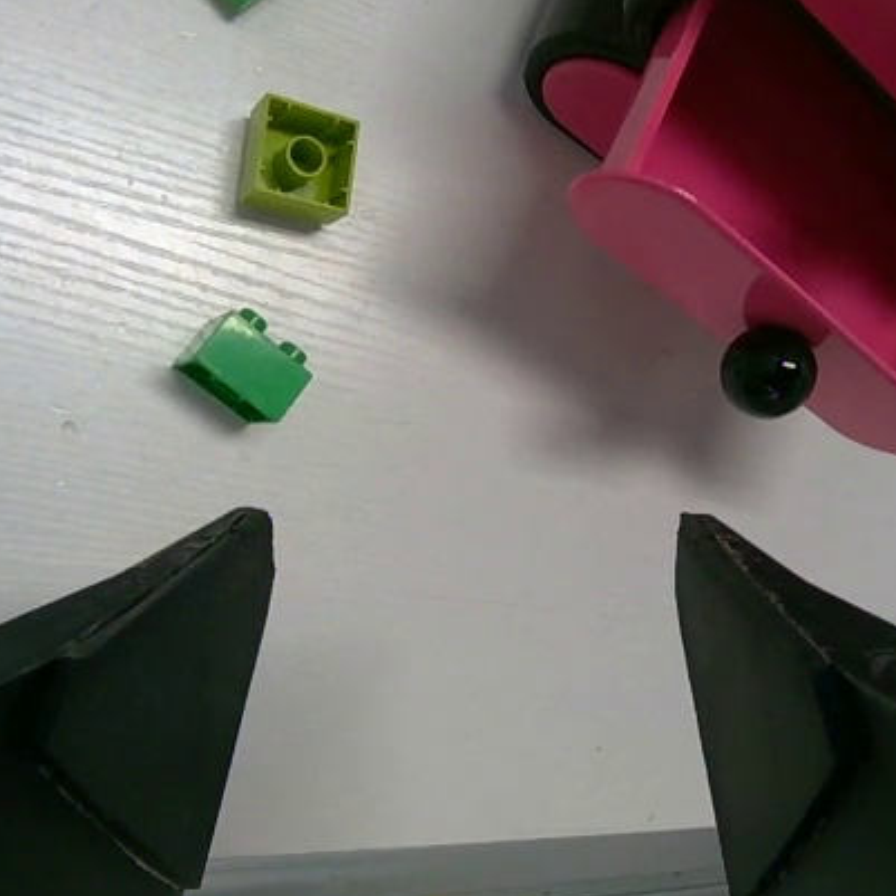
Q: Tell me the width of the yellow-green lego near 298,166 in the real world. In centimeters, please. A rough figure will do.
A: 4
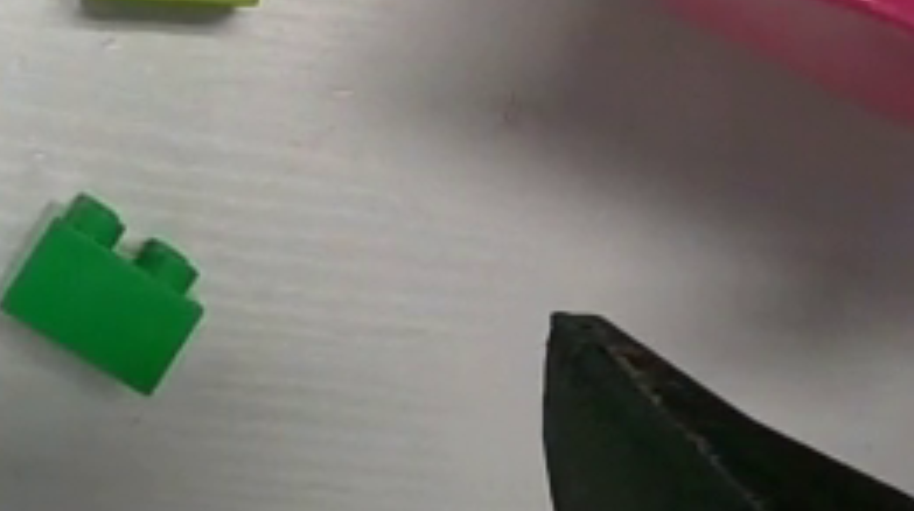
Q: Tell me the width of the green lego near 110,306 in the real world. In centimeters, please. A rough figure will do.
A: 2
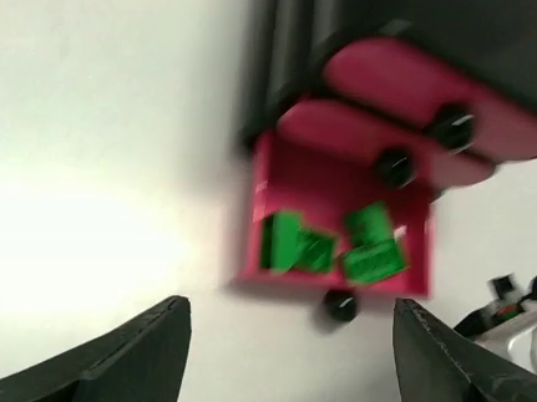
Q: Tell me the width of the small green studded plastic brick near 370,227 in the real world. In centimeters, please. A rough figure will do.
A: 4
